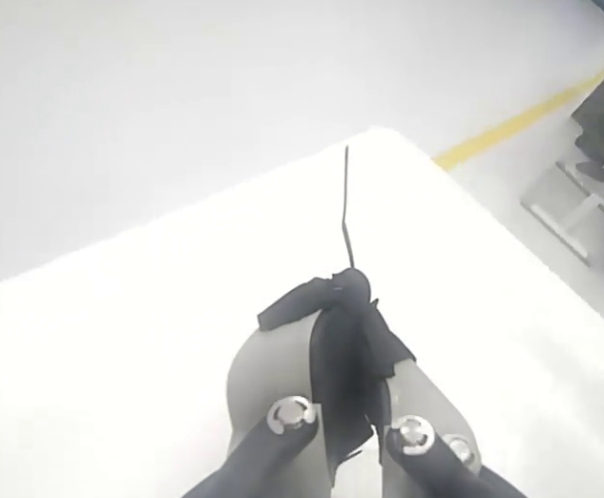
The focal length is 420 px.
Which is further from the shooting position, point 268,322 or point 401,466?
point 268,322

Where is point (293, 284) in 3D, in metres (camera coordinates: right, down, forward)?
(-0.006, 0.042, 0.455)

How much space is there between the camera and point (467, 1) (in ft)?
12.562

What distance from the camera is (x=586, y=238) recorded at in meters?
2.205

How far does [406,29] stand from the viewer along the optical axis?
2.940m

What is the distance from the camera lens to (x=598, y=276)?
79.12 inches

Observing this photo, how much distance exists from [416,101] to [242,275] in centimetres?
222.2

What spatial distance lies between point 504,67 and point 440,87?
1013mm

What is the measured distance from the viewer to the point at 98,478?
11.32 inches

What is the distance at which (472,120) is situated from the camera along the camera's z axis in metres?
2.537

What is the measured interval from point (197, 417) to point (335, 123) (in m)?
1.782

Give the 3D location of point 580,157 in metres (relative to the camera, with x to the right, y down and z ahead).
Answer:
(1.909, -0.601, 2.812)

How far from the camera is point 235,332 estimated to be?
39.7 centimetres

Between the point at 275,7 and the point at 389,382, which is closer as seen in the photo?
the point at 389,382

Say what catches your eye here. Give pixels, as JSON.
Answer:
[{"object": "zip tie", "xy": [346, 203]}]

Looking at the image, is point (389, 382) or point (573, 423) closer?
point (389, 382)

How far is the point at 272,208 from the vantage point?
51.8 centimetres

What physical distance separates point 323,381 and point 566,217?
261.3cm
